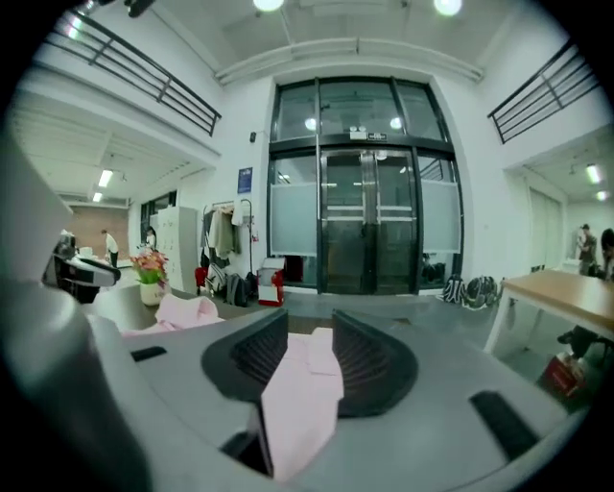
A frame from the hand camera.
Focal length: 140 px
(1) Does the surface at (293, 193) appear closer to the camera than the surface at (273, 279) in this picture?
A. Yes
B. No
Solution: B
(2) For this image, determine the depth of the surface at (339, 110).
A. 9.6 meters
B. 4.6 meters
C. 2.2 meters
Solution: C
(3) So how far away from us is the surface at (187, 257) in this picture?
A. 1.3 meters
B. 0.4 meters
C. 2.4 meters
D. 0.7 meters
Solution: C
